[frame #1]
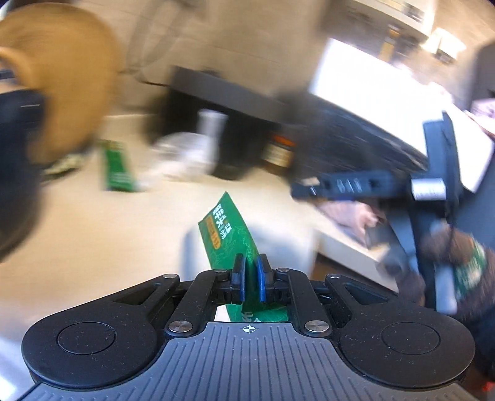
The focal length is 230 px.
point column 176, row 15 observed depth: 48 cm
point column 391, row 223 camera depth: 20 cm
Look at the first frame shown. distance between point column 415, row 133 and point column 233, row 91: 46 cm
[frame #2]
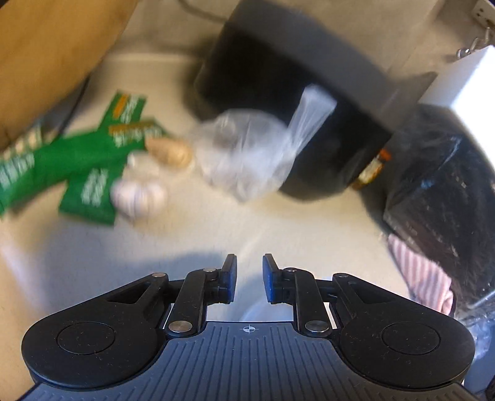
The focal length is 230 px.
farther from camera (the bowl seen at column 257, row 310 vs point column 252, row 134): point column 252, row 134
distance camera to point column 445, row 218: 31 cm
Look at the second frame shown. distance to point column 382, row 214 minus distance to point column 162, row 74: 7 cm
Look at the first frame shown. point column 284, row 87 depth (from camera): 72 cm
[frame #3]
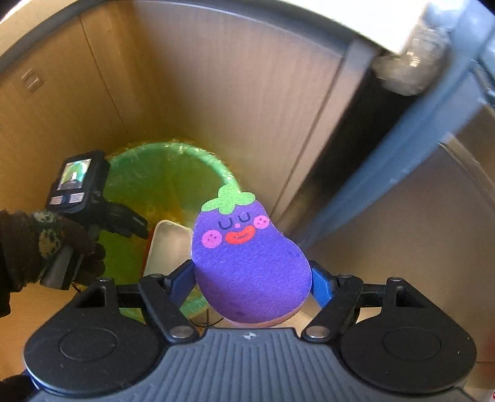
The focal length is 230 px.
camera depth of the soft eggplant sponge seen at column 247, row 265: 12 cm
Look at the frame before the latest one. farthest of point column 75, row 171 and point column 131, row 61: point column 131, row 61
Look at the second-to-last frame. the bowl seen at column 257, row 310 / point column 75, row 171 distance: 21 cm
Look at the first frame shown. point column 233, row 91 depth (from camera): 45 cm
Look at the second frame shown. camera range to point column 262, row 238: 25 cm
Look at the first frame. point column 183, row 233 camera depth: 33 cm
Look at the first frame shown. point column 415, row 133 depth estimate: 46 cm
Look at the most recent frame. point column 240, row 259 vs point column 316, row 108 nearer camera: point column 240, row 259
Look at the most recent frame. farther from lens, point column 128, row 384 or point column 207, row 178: point column 207, row 178
